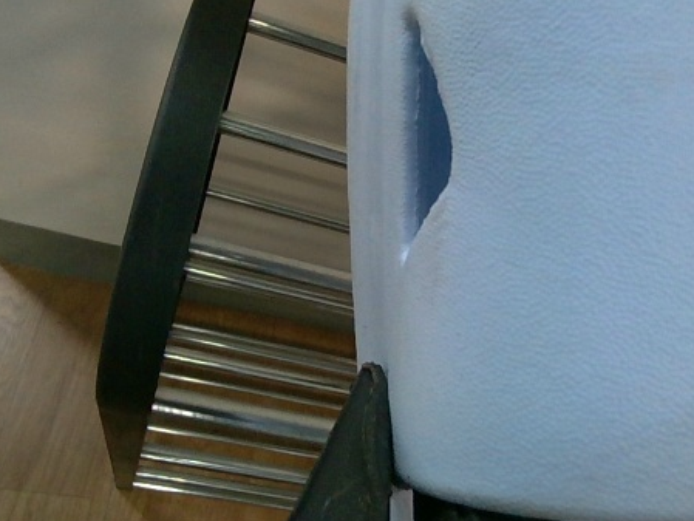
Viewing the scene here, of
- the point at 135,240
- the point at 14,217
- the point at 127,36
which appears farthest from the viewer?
the point at 14,217

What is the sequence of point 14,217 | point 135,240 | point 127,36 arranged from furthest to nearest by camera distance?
point 14,217, point 127,36, point 135,240

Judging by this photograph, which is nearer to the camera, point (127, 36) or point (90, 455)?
point (127, 36)

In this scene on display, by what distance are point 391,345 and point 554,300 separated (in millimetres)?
25

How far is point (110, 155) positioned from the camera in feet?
1.54

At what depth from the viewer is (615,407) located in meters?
0.06

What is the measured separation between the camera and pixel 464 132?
6.6cm

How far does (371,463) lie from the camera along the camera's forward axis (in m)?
0.07

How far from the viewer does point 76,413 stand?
0.62 m

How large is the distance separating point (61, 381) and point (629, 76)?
26.52 inches

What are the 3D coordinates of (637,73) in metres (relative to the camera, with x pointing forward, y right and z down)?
(0.061, 0.029, -0.018)

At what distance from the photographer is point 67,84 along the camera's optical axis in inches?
15.62

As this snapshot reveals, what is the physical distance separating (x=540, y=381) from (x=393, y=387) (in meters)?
0.02

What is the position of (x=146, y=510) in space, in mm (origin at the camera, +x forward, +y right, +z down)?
(592, -194, 241)

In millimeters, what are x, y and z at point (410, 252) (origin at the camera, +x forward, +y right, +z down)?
(74, 8, -1)

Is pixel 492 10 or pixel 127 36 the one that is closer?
pixel 492 10

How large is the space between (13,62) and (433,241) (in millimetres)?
404

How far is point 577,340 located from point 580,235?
0.034ft

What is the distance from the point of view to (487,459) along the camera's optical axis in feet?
0.22

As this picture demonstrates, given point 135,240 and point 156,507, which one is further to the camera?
point 156,507

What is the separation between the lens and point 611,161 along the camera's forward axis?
6.1cm

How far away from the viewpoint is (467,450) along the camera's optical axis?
67mm

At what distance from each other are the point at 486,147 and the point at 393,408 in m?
0.04
